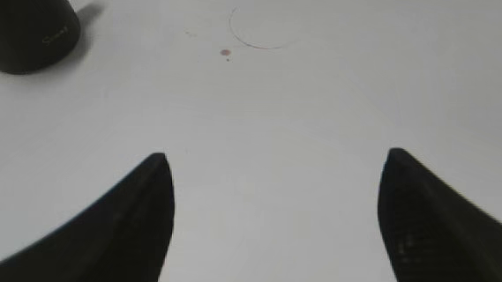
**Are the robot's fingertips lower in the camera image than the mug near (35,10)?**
Yes

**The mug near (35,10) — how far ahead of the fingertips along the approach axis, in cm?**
27.1 centimetres

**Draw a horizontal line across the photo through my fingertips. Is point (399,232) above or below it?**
Below

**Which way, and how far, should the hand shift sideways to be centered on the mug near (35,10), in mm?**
Left 201 millimetres

